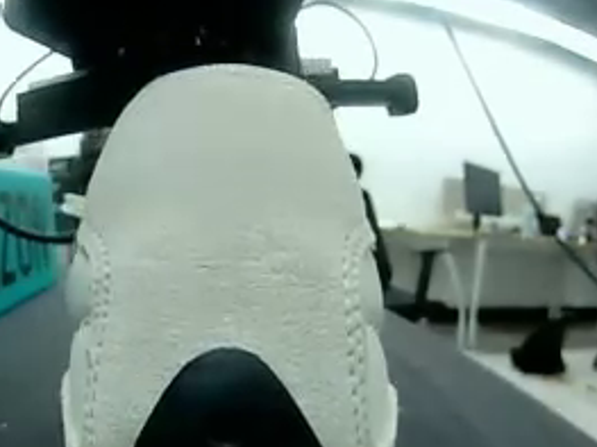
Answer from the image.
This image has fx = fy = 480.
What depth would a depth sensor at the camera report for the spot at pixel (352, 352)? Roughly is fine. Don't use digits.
Seventy-five millimetres
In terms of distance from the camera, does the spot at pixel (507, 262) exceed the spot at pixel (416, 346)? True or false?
True
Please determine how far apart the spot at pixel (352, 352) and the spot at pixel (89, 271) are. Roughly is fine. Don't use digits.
Forty-five millimetres
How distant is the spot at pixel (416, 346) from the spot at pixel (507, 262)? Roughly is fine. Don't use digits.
Three thousand six hundred twenty millimetres
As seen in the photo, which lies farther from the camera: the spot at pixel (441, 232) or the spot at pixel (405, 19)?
The spot at pixel (405, 19)
